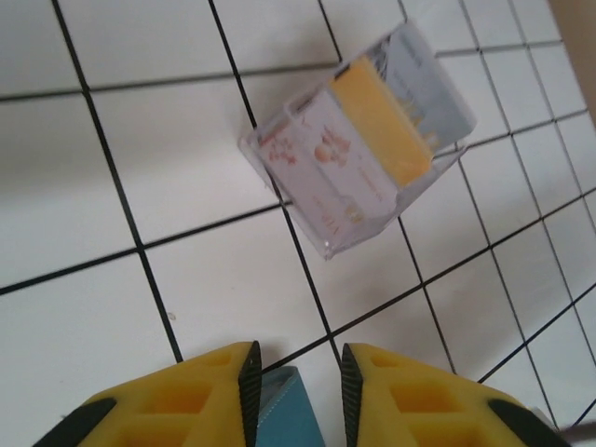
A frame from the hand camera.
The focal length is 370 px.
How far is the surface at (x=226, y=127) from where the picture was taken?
10.1in
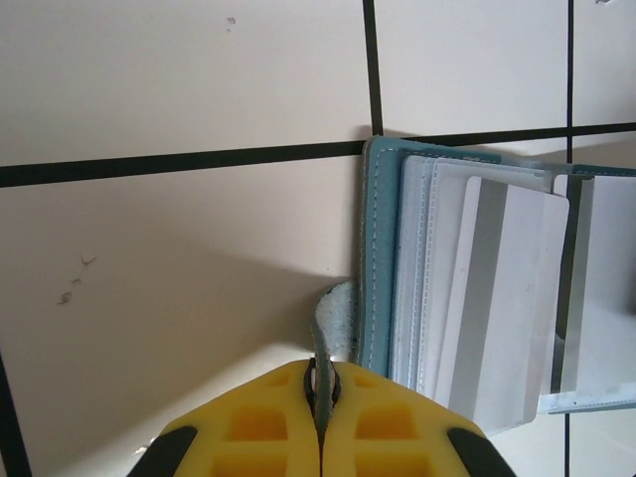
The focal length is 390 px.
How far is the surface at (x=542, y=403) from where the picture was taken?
6.1in
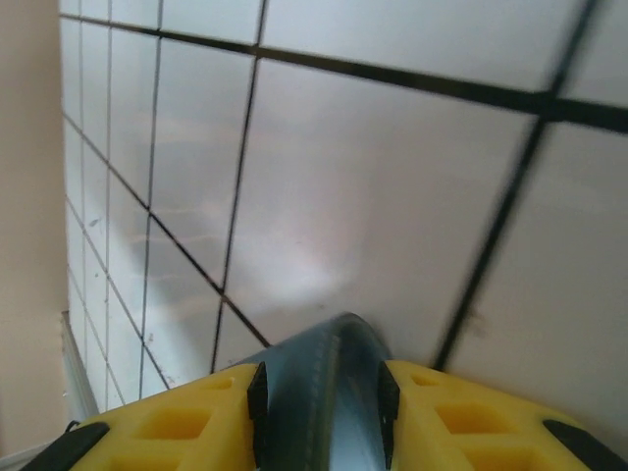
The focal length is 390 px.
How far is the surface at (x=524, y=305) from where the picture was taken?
2.9in
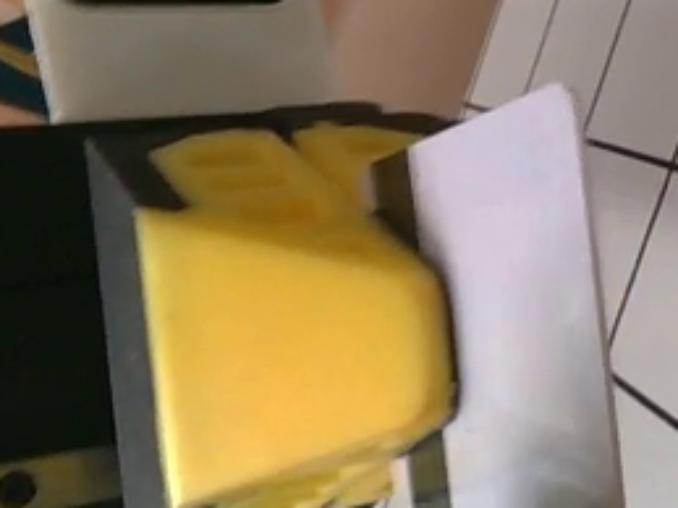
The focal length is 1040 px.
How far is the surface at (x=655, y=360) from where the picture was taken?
17.1in
